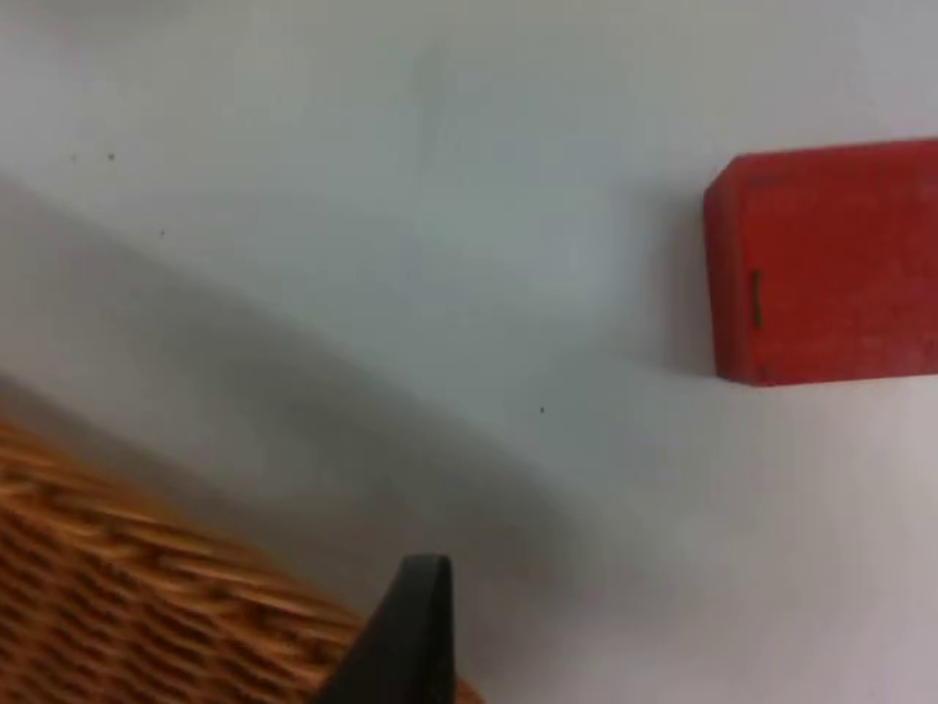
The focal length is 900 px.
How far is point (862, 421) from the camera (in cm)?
22.7
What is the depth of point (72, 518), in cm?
18.4
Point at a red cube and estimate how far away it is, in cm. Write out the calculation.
Location: (824, 266)
Edge pixels: (817, 148), (835, 381)
Apparent size = sqrt((835 - 817)^2 + (381 - 148)^2) = 234 px
True size ≈ 4.7 cm
Depth = focal length * true size / apparent size = 900 * 4.7 / 234 = 18.1 cm
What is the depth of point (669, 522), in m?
0.233
